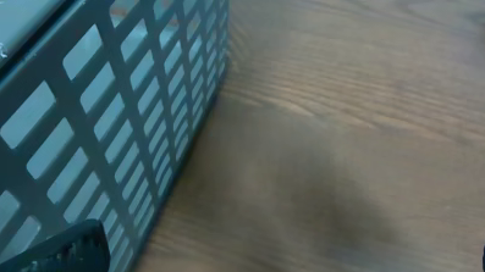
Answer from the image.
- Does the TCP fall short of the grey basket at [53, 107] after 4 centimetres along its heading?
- Yes
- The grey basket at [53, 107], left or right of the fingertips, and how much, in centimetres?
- 9.3 centimetres to the left
